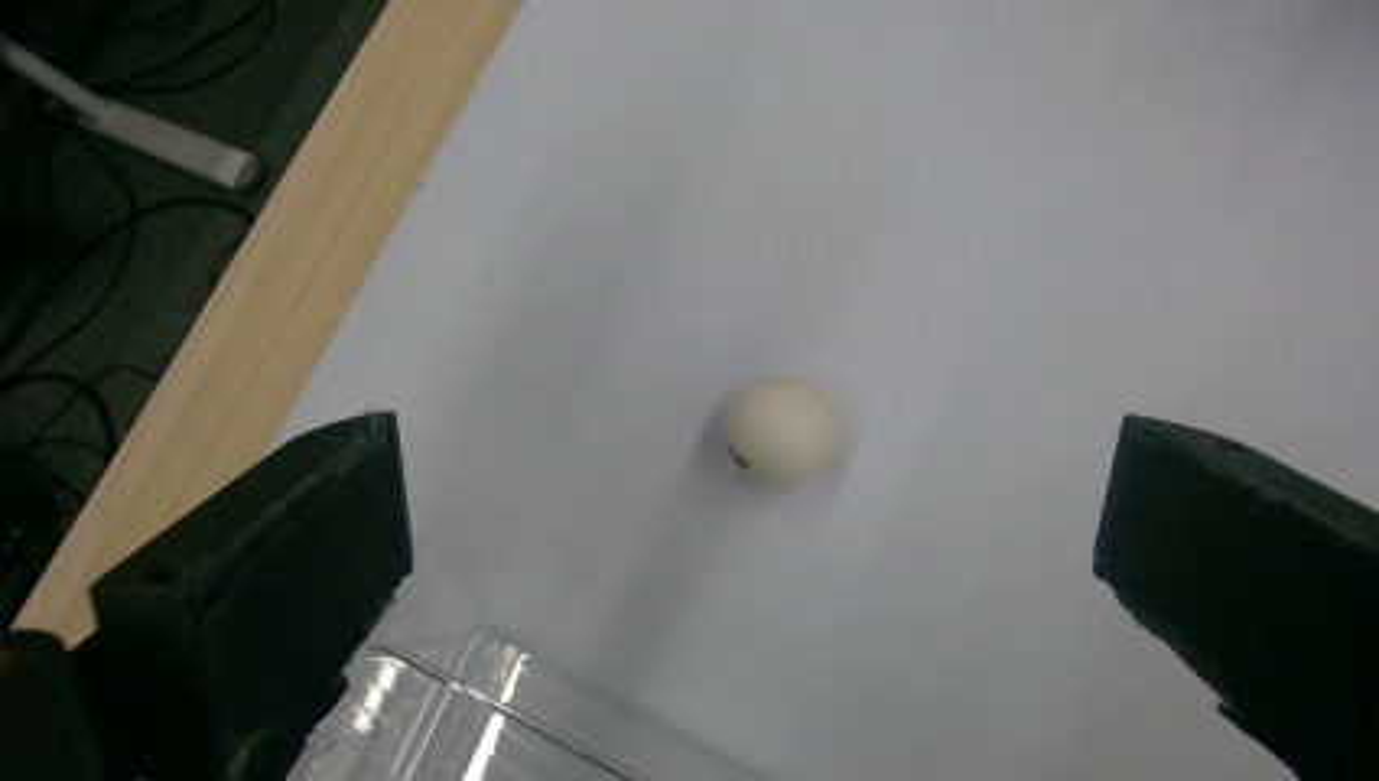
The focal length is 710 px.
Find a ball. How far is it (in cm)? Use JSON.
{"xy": [782, 431], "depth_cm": 24.8}
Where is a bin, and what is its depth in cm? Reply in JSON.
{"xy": [473, 717], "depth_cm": 27.9}
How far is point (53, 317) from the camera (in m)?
1.281
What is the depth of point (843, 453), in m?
0.280
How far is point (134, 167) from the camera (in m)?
1.324
